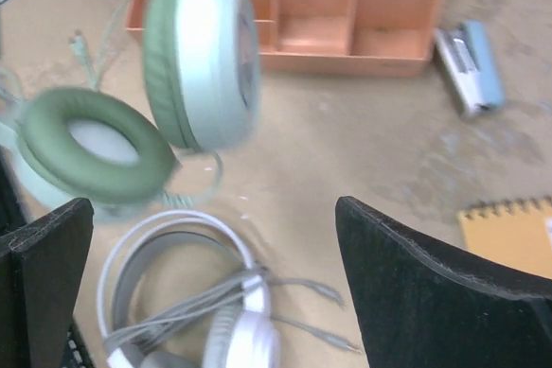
(1) Is the pixel column number of the blue-and-white stapler higher than that of the image's centre column?
Solution: yes
(2) In a y-up frame laid over the photo, is the y component of the offset vector from the yellow spiral notebook toward the blue-and-white stapler positive or negative?
Solution: positive
(3) With y measured upward from the image's bottom edge, which of the yellow spiral notebook or the blue-and-white stapler comes first when sorting by y ascending?
Solution: the yellow spiral notebook
